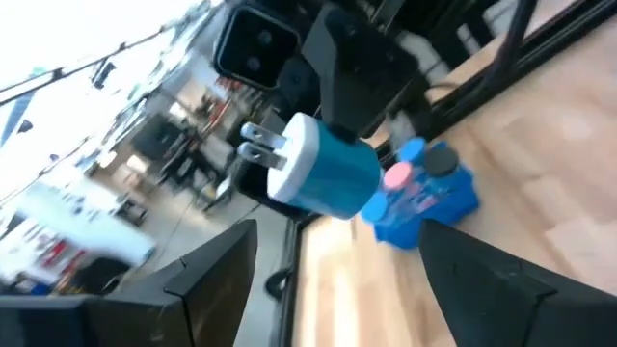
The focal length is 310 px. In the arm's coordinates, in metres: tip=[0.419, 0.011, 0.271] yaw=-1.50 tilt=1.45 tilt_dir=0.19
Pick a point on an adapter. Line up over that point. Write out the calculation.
Adapter: pixel (323, 175)
Going straight down, the gripper lands at: (340, 230)
Gap right in the picture ~ 0.009 m (measured parallel to the ground, though from here the point appears left of the landing spot)
Gap up in the picture ~ 0.004 m
Picture right, in the arm's axes = (cos(yaw), sin(yaw)) = (cos(-1.50), sin(-1.50)) = (0.071, -0.997)
Picture up, in the arm's axes = (-sin(yaw), cos(yaw)) = (0.997, 0.071)
Move = gap right * picture right + gap up * picture up = 0.009 * (0.071, -0.997) + 0.004 * (0.997, 0.071) = (0.005, -0.009) m
Target = tip + move = (0.419, 0.011) + (0.005, -0.009) = (0.424, 0.002) m
Length of the move = sqrt(0.005**2 + (-0.009)**2) = 0.010 m
Lined up already (within 0.02 m)? 0.010 < 0.02, so yes
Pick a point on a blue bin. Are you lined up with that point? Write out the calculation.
Blue bin: pixel (423, 204)
Going straight down, the gripper lands at: (340, 230)
Gap right in the picture ~ -0.017 m (measured parallel to the ground, though from here the point appears right of the landing spot)
Gap up in the picture ~ 0.254 m
Picture right, in the arm's axes = (cos(yaw), sin(yaw)) = (cos(-1.50), sin(-1.50)) = (0.071, -0.997)
Picture up, in the arm's axes = (-sin(yaw), cos(yaw)) = (0.997, 0.071)
Move = gap right * picture right + gap up * picture up = -0.017 * (0.071, -0.997) + 0.254 * (0.997, 0.071) = (0.252, 0.035) m
Target = tip + move = (0.419, 0.011) + (0.252, 0.035) = (0.671, 0.046) m
Length of the move = sqrt(0.252**2 + 0.035**2) = 0.254 m
Lined up (within 0.02 m)? 0.254 >= 0.02, so no
